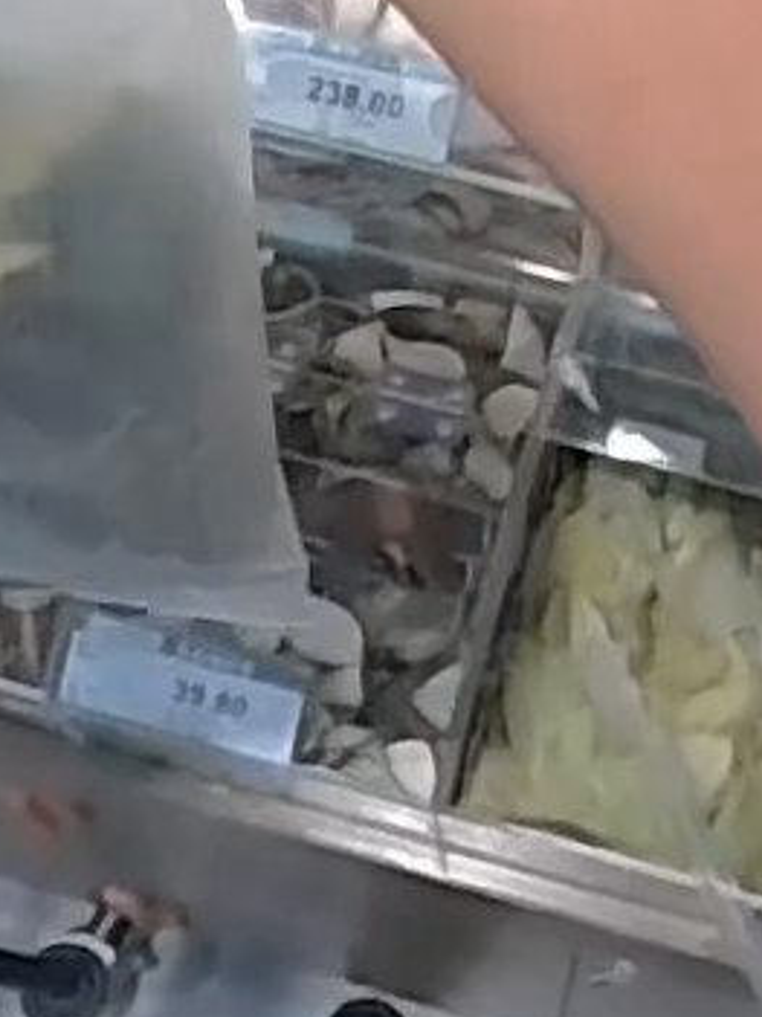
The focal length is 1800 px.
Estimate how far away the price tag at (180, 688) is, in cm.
74.1
